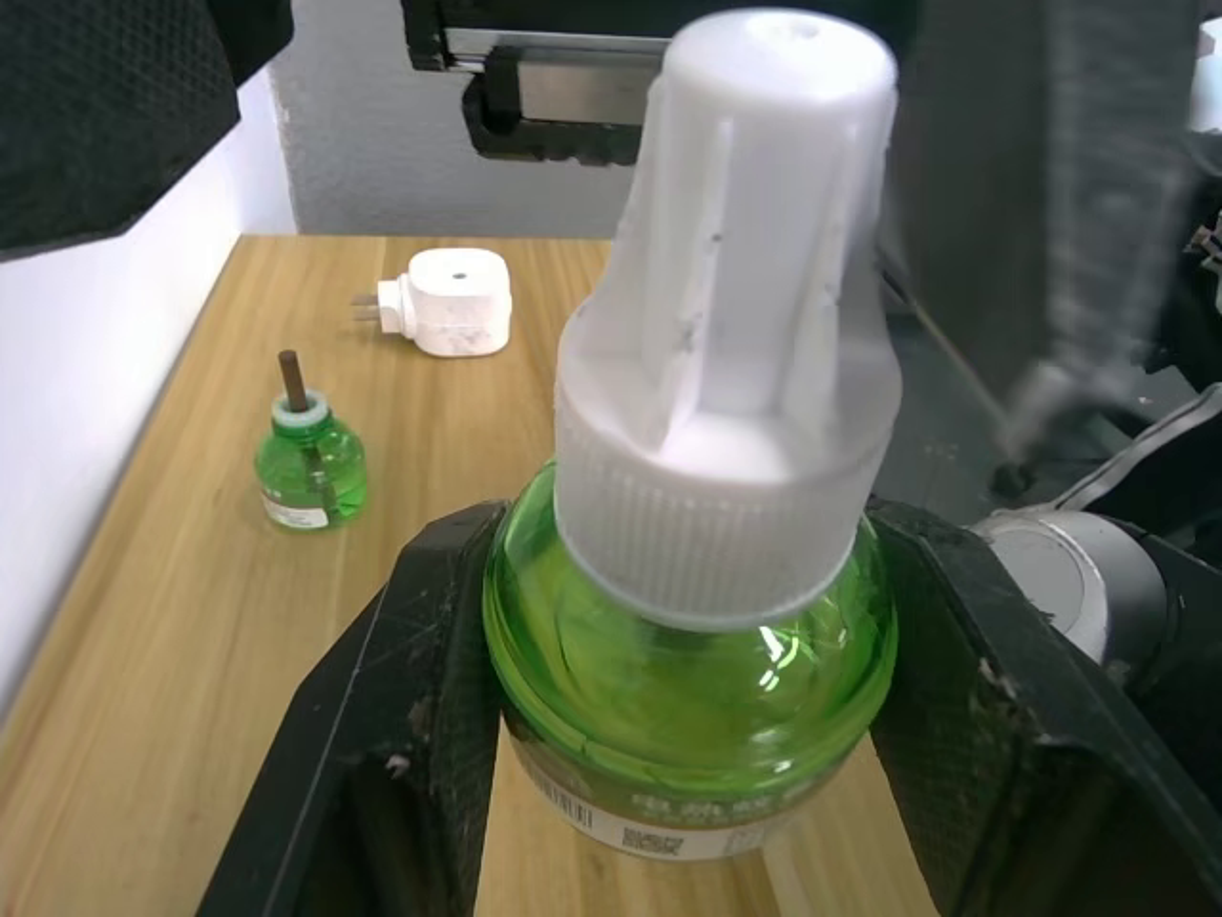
### Which one is more in the foreground, the white mosquito repellent heater or the white cap?
The white cap is closer to the camera.

### How wide is the white mosquito repellent heater from the gripper's point of view?
5.6 cm wide.

### For this image, determine the depth of the capless liquid bottle.
28.0 cm from the camera.

### How wide is the capless liquid bottle where the fingers would close on it?
3.6 cm wide.

